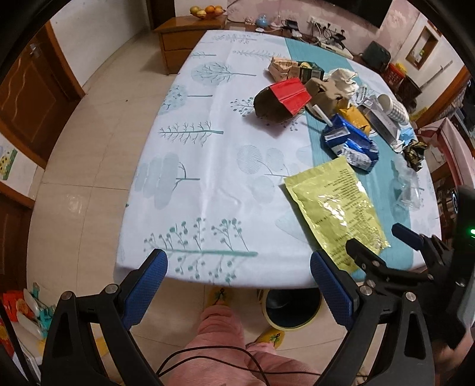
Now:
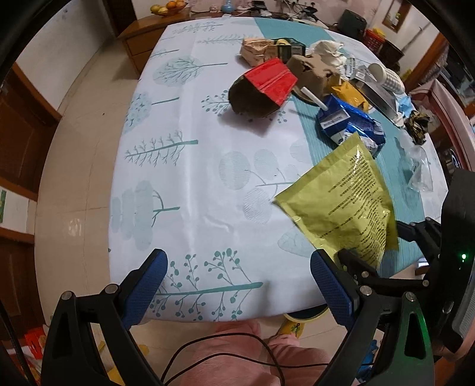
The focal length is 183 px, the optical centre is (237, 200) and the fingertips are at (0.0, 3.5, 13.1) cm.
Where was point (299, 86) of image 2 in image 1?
[312, 104]
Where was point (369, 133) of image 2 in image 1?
[366, 150]
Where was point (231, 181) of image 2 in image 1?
[245, 167]
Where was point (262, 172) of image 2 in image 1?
[271, 165]
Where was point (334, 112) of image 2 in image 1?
[337, 129]
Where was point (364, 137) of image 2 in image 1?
[360, 153]
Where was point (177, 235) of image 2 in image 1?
[193, 200]
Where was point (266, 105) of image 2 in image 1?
[282, 114]
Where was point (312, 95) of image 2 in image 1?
[321, 112]
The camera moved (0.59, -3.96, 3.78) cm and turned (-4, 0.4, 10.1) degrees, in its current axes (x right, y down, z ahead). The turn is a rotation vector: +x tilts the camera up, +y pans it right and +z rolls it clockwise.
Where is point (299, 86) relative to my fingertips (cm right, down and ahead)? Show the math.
In image 1: (312, 104)
Lens distortion: large, but it has little effect on this depth
Without the rotation = (312, 104) rotated by (4, -0.4, -10.1) degrees = (294, 75)
Shift in y = 75 - 86 = -11 px
Pixels from centre = 75 - 200 = -125 px
Depth = (focal length * move down - pixels from centre * move ahead) / shift = (183 * (-3.96) - (-125) * 3.78) / (-11) = (-724.68 - (-472.5)) / (-11) = -252.18 / (-11) = 22.9 cm
Right of the camera ≈ 9.7 cm
Down from the camera ≈ -17.5 cm
Offset = (right, down, depth) - fingertips = (9.7, -17.5, 22.9) - (0.0, 3.5, 13.1) = (9.7, -21.0, 9.8) cm
Would closing now pinch that exact spot? no
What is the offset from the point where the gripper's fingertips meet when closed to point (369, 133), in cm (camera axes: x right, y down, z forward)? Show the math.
In image 1: (366, 150)
Lens distortion: too large to triangulate
Depth ≈ 18.8 cm
Right of the camera ≈ 18.1 cm
Down from the camera ≈ -9.2 cm
Offset = (right, down, depth) - fingertips = (18.1, -9.2, 18.8) - (0.0, 3.5, 13.1) = (18.1, -12.7, 5.7) cm
Would closing now pinch that exact spot? no
